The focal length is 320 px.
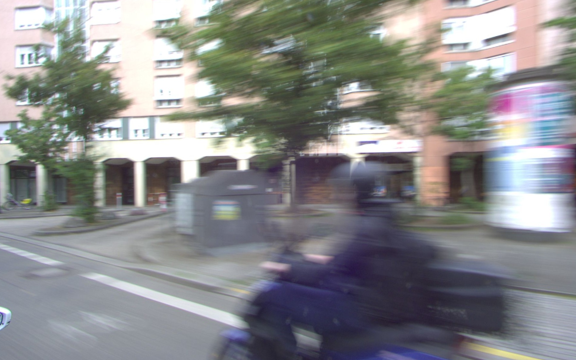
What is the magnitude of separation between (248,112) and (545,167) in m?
7.22

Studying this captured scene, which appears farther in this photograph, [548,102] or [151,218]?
[151,218]

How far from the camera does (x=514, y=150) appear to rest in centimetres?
797

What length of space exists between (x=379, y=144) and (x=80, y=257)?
57.6 feet

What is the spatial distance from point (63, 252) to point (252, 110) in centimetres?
599

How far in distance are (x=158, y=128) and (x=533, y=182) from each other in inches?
855

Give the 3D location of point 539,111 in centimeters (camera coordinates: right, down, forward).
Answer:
(610, -159, 767)

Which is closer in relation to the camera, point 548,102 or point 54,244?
point 548,102

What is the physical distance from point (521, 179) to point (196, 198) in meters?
7.89

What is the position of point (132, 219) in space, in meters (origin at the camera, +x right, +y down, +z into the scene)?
(-6.84, 1.68, 13.85)

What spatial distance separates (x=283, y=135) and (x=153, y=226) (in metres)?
6.81

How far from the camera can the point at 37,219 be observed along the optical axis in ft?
50.7

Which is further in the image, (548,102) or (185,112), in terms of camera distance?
(548,102)

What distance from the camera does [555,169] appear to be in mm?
7606

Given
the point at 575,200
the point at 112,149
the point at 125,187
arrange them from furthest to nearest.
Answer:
the point at 125,187 → the point at 112,149 → the point at 575,200

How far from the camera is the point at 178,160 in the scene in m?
24.9

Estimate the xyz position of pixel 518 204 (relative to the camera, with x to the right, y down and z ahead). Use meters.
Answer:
(5.79, 0.59, 7.89)

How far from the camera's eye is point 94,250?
7.96 m

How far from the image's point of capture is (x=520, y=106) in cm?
789

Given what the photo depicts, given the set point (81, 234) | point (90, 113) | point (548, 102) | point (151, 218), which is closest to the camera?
point (548, 102)

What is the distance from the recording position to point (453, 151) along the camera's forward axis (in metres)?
20.0

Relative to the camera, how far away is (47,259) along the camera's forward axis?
693cm

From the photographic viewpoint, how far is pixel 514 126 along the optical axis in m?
7.97
